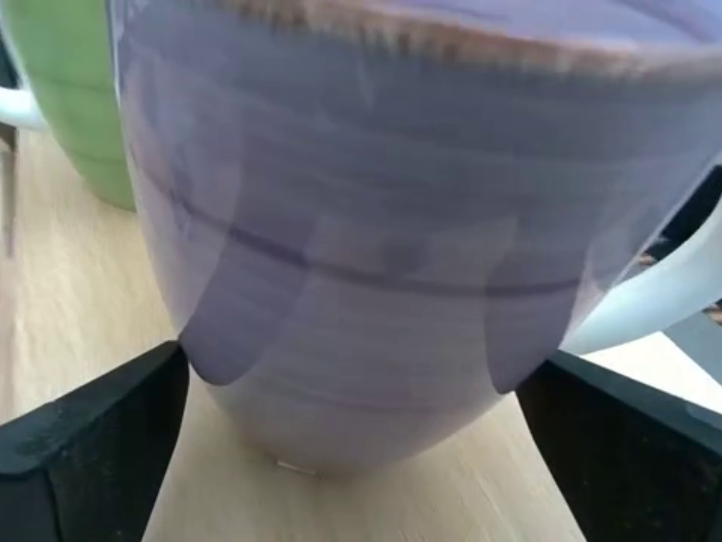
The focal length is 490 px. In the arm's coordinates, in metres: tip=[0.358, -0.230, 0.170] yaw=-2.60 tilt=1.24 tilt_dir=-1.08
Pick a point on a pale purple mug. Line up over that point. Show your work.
Pale purple mug: at (436, 226)
Going straight down, the gripper lands at: (338, 426)
Error right in the picture ≈ -0.001 m
Error up in the picture ≈ -0.021 m, ignoring height (the point only appears above the landing spot because of the viewpoint)
Picture right, in the arm's axes = (cos(yaw), sin(yaw)) = (cos(-2.60), sin(-2.60)) = (-0.857, -0.516)
Picture up, in the arm's axes = (-sin(yaw), cos(yaw)) = (0.516, -0.857)
Move = error right · picture right + error up · picture up = -0.001 · (-0.857, -0.516) + (-0.021) · (0.516, -0.857) = (-0.010, 0.019) m
New position = tip + move = (0.358, -0.230) + (-0.010, 0.019) = (0.348, -0.211) m
Distance to move = √((-0.010)² + 0.019²) = 0.021 m
Lined up before the move (within 0.02 m)? 0.021 ≥ 0.02, so no
